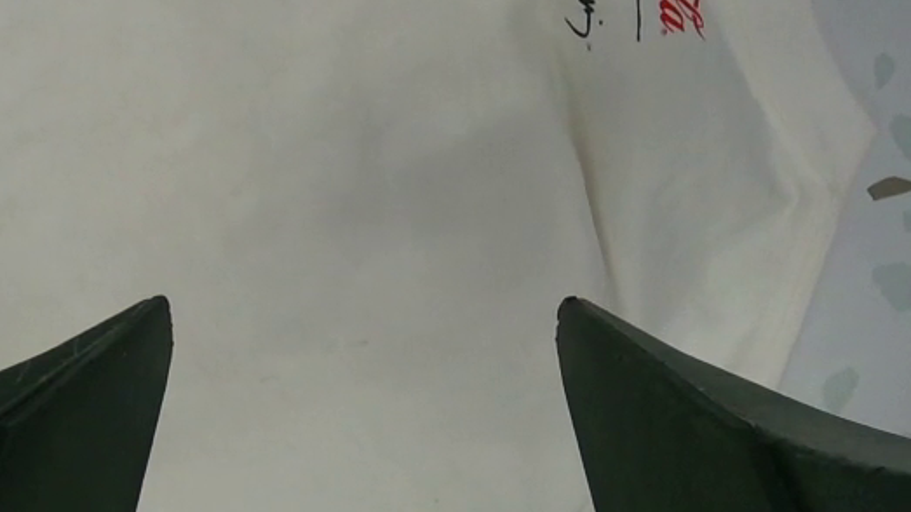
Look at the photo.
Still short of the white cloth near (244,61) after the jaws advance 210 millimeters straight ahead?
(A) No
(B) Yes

A

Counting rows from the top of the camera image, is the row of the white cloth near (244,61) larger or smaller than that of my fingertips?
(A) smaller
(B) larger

A

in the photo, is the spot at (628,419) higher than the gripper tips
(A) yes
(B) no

B

